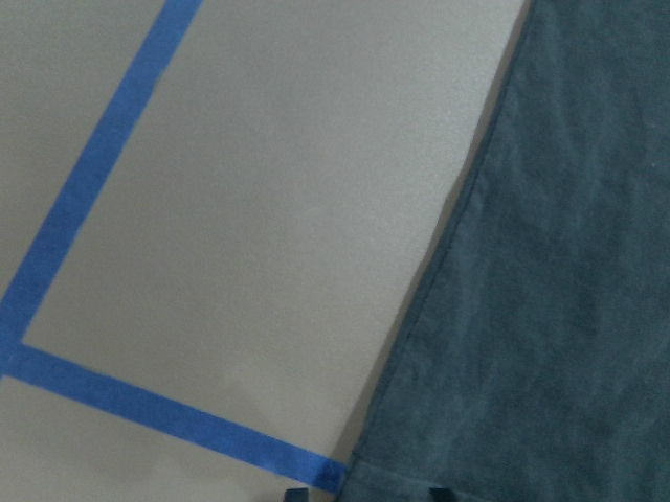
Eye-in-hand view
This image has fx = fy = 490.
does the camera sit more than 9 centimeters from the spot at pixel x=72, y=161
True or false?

True

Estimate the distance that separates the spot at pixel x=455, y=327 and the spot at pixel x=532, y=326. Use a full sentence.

Going straight from the spot at pixel x=455, y=327 to the spot at pixel x=532, y=326 covers 3.2 centimeters.

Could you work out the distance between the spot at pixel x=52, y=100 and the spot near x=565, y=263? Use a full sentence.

The direct distance between the spot at pixel x=52, y=100 and the spot near x=565, y=263 works out to 19.1 centimeters.

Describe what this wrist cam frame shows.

A dark grey-green fabric lies on a pale flat surface marked with strips of blue tape, with the dark tips of the gripper just showing at the bottom edge.

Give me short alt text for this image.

Dark cloth beside blue tape lines

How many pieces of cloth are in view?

There is one piece of cloth in view.

